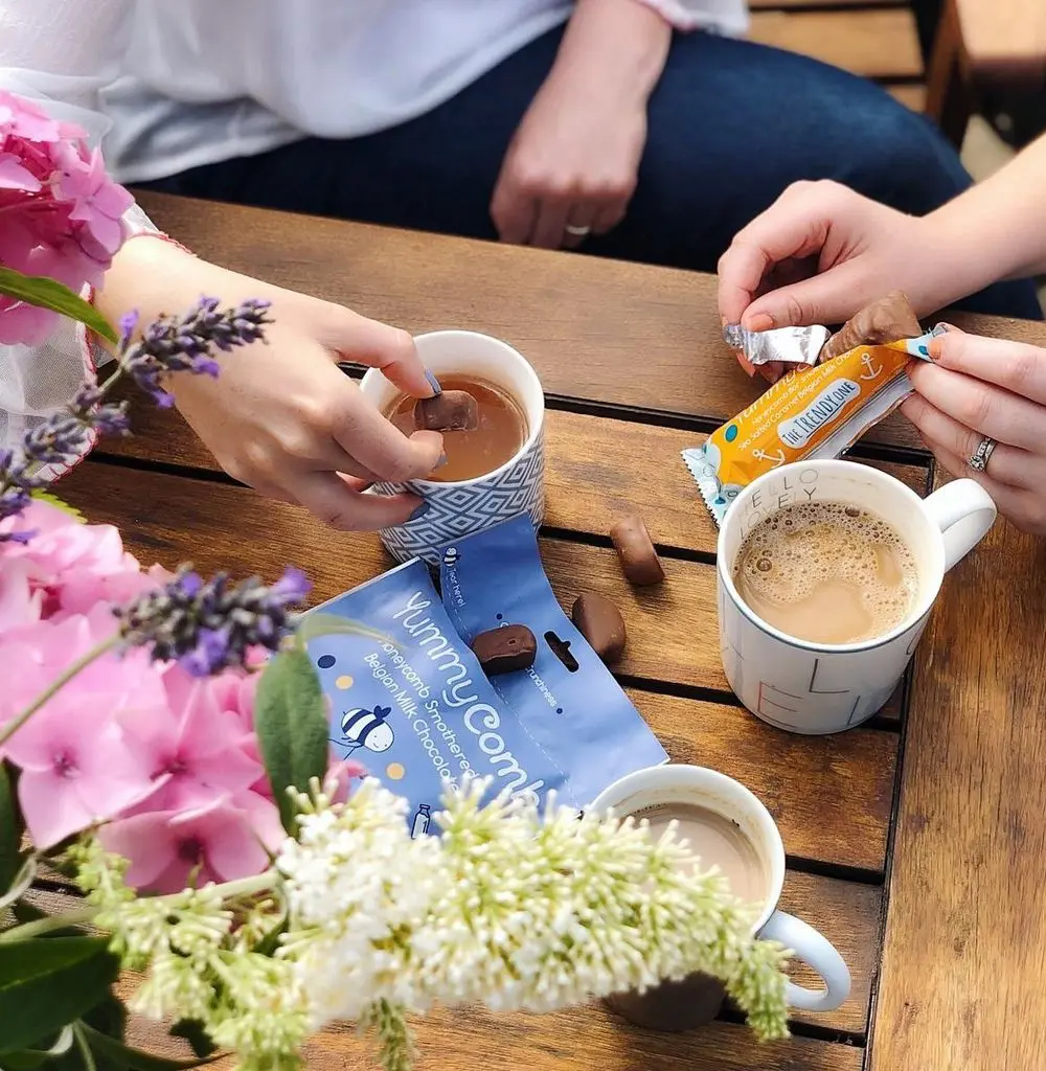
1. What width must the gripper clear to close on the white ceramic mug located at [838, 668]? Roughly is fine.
12 centimetres wide.
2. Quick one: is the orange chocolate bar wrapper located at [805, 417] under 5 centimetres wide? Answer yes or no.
Yes.
